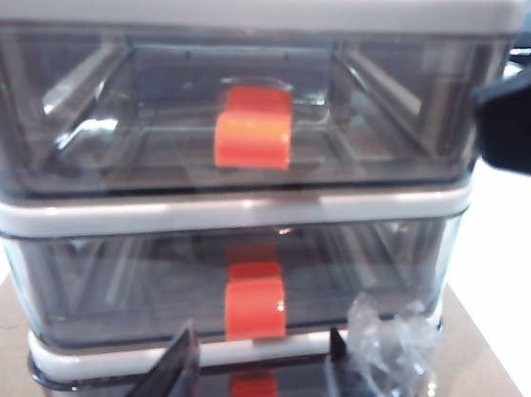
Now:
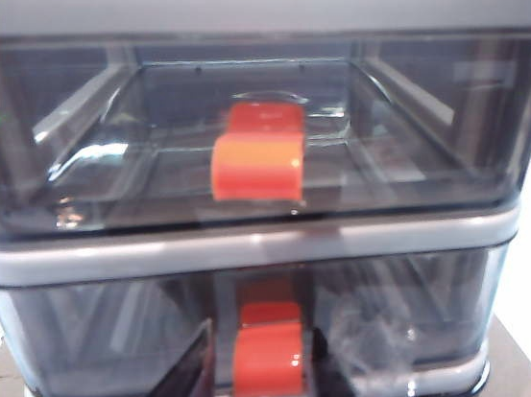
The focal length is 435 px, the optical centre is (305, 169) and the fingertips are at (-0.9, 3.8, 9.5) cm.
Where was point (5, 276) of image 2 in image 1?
[15, 226]
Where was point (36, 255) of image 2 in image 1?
[43, 207]
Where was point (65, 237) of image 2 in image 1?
[71, 196]
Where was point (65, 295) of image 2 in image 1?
[68, 249]
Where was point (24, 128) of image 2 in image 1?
[29, 101]
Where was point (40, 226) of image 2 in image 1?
[48, 186]
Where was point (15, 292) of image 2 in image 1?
[25, 243]
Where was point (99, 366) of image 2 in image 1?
[97, 317]
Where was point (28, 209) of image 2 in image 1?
[36, 168]
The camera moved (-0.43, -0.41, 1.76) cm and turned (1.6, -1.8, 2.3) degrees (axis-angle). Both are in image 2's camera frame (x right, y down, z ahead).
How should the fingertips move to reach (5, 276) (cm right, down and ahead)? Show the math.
Same point in image 1: (15, 226)
Lens distortion: small
Corrected for the turn = (15, 226) rotated by (-1.6, 1.8, -2.3) degrees = (36, 248)
Disparity in x = 36 - 5 = 31 px
Pixels from centre = 36 - 305 = -269 px
Depth = (focal length * move right - pixels from centre * move ahead) / disparity = (435 * (-0.43) - (-269) * 1.76) / 31 = (-187.05 - (-473.44)) / 31 = 286.39 / 31 = 9.2 cm
Right of the camera = (x - centre x) * depth / focal length = (5 - 305) * 9.2 / 435 = -6.3 cm
Down from the camera = (y - centre y) * depth / focal length = (276 - 169) * 9.2 / 435 = 2.3 cm
Offset = (right, down, depth) - fingertips = (-6.3, 2.3, 9.2) - (-0.9, 3.8, 9.5) = (-5.4, -1.5, -0.3) cm
Would the fingertips close on that exact spot? no
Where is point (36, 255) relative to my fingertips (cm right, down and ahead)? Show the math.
Same point in image 1: (43, 207)
Lens distortion: small
Corrected for the turn = (43, 207) rotated by (-1.6, 1.8, -2.3) degrees = (62, 229)
Disparity in x = 62 - 36 = 26 px
Pixels from centre = 62 - 305 = -243 px
Depth = (focal length * move right - pixels from centre * move ahead) / disparity = (435 * (-0.43) - (-243) * 1.76) / 26 = (-187.05 - (-427.68)) / 26 = 240.63 / 26 = 9.3 cm
Right of the camera = (x - centre x) * depth / focal length = (36 - 305) * 9.3 / 435 = -5.8 cm
Down from the camera = (y - centre y) * depth / focal length = (255 - 169) * 9.3 / 435 = 1.8 cm
Offset = (right, down, depth) - fingertips = (-5.8, 1.8, 9.3) - (-0.9, 3.8, 9.5) = (-4.9, -2.0, -0.2) cm
Would the fingertips close on that exact spot? maybe
